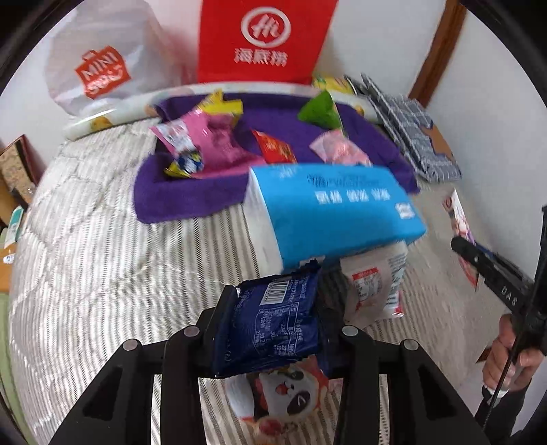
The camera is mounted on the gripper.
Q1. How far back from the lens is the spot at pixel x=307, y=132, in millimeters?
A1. Roughly 295 mm from the viewpoint.

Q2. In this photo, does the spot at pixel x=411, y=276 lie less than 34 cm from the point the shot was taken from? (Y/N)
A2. Y.

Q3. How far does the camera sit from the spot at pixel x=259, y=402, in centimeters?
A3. The camera is 9 cm from the spot at pixel x=259, y=402.

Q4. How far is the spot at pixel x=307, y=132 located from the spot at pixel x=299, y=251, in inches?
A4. Around 10 in, point to point.

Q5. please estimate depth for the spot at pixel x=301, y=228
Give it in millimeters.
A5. 133 mm.

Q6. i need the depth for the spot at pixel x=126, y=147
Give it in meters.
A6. The depth is 0.23 m.

